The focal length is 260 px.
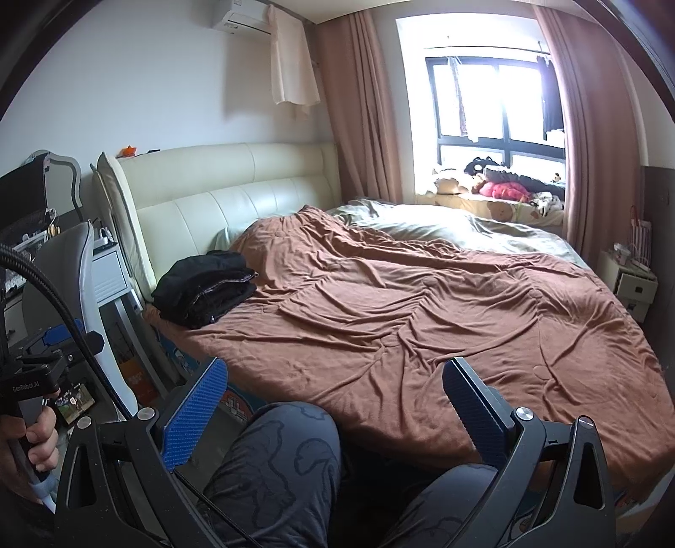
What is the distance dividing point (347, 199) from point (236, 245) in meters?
1.282

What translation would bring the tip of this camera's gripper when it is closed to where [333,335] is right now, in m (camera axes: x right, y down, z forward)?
(-0.003, 0.085, 0.519)

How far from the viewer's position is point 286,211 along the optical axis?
65.74 inches

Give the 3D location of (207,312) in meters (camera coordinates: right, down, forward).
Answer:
(-0.379, 0.078, 0.723)

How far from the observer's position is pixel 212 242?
47.92 inches

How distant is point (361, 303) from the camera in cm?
79.9

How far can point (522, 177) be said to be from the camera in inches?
58.69

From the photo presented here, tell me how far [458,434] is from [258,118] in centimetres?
197.9

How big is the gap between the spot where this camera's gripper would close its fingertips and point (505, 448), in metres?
0.089

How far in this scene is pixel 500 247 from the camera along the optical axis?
3.659ft

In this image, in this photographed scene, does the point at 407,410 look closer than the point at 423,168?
Yes

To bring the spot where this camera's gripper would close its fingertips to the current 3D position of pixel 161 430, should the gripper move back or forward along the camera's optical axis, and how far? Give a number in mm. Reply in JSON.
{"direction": "back", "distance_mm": 67}

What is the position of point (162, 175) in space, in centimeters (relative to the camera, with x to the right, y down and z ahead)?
(-82.4, -52.9, 98.2)

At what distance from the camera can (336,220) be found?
59.05 inches

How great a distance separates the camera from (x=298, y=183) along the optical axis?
179.0 centimetres

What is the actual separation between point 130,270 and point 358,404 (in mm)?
1059

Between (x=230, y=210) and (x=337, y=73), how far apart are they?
1.491m

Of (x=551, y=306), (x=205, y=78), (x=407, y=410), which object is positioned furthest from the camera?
(x=205, y=78)

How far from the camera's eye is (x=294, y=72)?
138.0 cm

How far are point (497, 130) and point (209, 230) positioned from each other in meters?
2.649

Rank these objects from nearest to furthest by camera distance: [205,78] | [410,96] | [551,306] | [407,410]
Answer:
[407,410], [551,306], [205,78], [410,96]

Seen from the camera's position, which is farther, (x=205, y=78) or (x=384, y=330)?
(x=205, y=78)

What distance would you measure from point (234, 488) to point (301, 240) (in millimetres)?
1093

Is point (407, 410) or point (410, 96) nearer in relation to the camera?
point (407, 410)

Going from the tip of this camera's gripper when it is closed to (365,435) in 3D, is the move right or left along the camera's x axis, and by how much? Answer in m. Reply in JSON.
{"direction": "right", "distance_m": 0.051}

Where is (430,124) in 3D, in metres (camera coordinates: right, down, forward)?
(0.925, -1.566, 2.072)

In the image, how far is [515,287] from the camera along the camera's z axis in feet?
2.368
